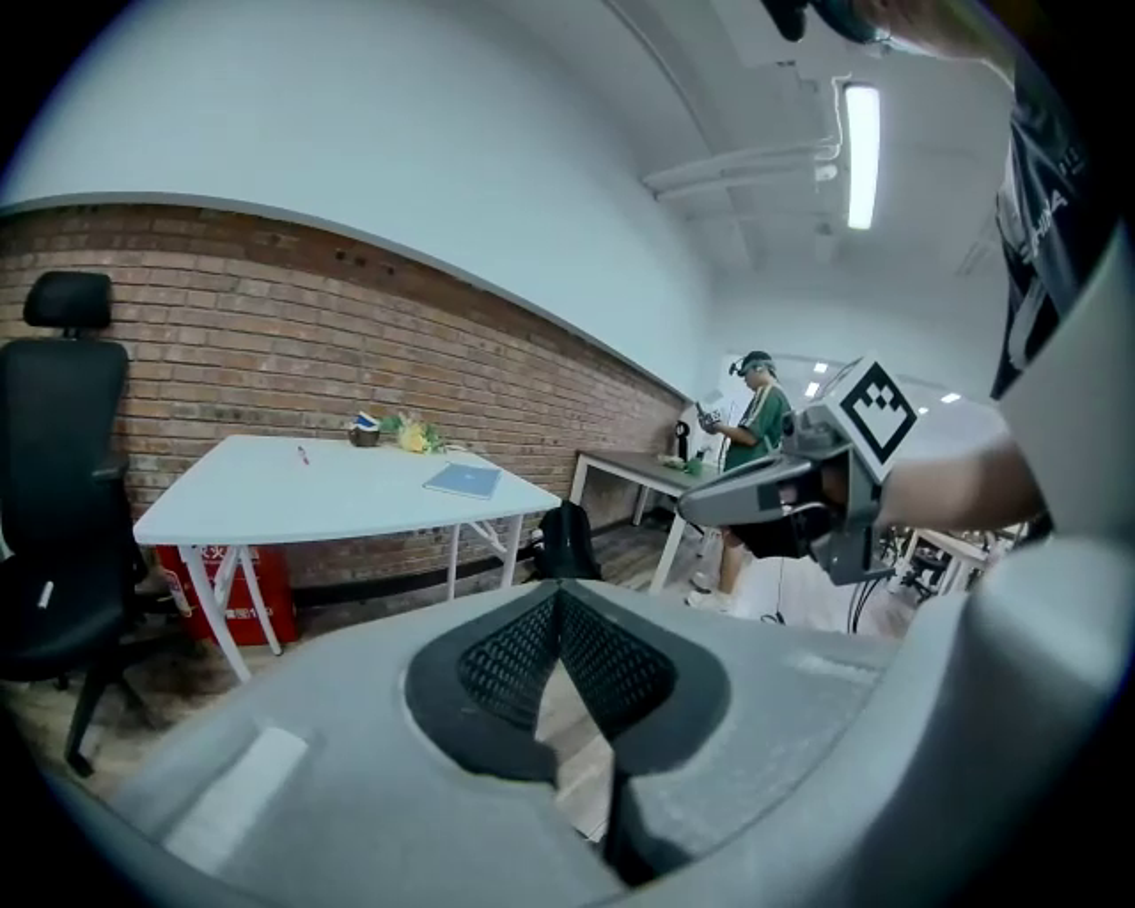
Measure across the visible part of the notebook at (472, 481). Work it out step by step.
True span: about 15.3 cm
Endpoints: (434, 477), (495, 484)
Apparent span = sqrt((495 - 434)^2 + (484 - 477)^2) = 61 px
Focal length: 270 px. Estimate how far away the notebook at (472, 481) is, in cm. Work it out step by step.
Distance from the camera = focal length * true span / apparent span = 270 * 15.3 / 61 = 67.7 cm
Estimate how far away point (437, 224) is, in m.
0.75
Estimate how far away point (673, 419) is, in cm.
288.3
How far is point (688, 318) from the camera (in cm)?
236.2
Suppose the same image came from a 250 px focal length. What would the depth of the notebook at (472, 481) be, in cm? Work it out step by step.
Distance from the camera = focal length * true span / apparent span = 250 * 15.3 / 61 = 62.7 cm
